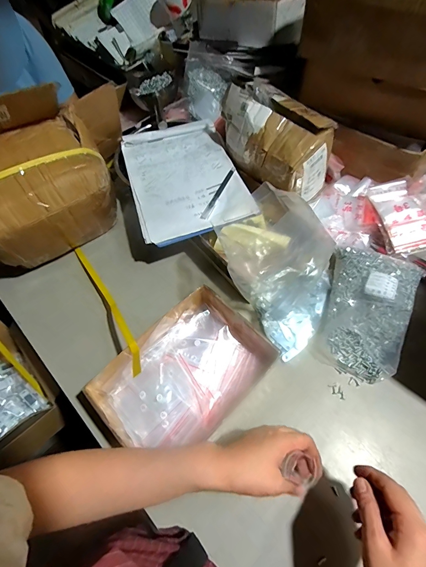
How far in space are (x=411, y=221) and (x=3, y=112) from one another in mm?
717

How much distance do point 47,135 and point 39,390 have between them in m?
0.56

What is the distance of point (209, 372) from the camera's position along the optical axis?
19.84 inches

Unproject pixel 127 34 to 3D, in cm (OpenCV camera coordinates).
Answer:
(-28.1, -81.9, 102.8)

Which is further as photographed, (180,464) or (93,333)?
(93,333)

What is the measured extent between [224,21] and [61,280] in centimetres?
74.1

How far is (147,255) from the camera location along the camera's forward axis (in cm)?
65.5

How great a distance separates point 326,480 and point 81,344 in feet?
1.57

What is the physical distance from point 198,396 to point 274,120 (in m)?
0.51

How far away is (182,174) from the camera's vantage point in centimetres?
64.8

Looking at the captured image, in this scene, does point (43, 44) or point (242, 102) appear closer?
point (242, 102)

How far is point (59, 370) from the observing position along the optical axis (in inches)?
23.39

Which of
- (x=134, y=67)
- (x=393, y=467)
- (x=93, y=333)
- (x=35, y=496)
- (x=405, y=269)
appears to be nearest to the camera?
(x=35, y=496)

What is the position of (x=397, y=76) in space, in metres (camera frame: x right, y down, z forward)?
(0.312, -0.351, 0.528)

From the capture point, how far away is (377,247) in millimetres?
625

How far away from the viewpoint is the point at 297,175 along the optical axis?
23.31 inches

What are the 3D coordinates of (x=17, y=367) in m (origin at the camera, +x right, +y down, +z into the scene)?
(-0.462, 0.199, 0.736)

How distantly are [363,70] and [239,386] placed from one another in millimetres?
585

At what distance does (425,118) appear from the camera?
1.858 feet

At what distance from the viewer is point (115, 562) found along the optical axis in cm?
26.2

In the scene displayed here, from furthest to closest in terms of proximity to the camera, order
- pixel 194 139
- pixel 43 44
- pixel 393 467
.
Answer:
pixel 43 44, pixel 194 139, pixel 393 467

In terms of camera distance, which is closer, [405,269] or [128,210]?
[405,269]

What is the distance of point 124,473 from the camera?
0.35 metres
